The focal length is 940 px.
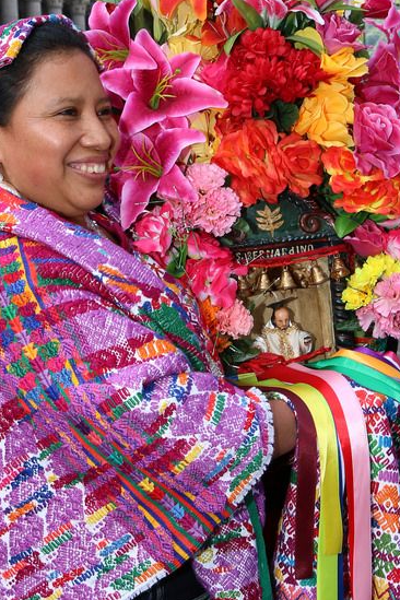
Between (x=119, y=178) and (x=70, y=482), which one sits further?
(x=119, y=178)

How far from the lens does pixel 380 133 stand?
1771 mm

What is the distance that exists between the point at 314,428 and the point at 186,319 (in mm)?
302

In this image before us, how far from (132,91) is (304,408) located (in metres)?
0.64

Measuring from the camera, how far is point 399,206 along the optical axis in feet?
5.98

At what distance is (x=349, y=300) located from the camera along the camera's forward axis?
187cm

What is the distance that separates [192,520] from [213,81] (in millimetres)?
799

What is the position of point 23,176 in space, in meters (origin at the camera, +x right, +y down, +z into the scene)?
(-0.28, -0.20, 1.50)

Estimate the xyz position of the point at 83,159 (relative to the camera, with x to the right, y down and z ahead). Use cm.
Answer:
(-19, -23, 153)

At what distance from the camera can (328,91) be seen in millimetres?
1754

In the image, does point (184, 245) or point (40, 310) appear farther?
point (184, 245)

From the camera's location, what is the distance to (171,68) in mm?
1708

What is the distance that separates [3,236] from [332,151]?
2.17ft

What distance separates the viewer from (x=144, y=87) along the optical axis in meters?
1.71

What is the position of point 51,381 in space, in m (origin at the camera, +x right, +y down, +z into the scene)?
(-0.22, 0.12, 1.35)

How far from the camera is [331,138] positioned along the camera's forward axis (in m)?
1.74

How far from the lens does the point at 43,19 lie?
1557mm

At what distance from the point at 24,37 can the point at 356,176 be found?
2.13ft

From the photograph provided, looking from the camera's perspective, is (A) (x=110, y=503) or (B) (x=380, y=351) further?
(B) (x=380, y=351)

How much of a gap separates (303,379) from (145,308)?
0.42 m
